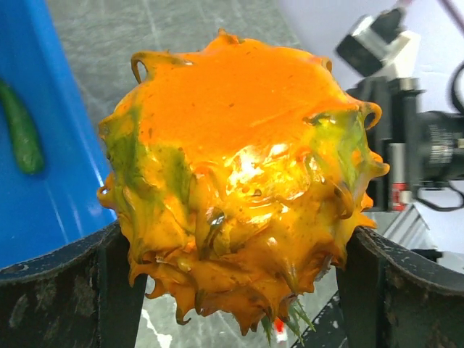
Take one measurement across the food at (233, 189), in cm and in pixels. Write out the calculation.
Physical size ≈ 8.3 cm
Edges: (205, 315), (267, 45)
Size in pixels = sqrt((267 - 205)^2 + (315 - 45)^2) = 277 px
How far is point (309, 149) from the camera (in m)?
0.08
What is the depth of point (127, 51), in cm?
48.6
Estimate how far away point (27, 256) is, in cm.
32.7
